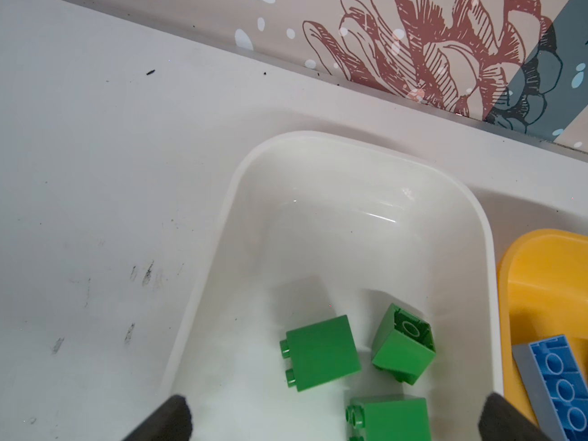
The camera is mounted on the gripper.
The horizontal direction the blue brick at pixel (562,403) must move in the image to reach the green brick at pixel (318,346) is left.
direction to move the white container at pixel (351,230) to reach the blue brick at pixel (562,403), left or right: right
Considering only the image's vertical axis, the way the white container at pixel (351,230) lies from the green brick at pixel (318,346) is up.
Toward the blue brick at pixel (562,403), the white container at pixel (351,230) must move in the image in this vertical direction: down.
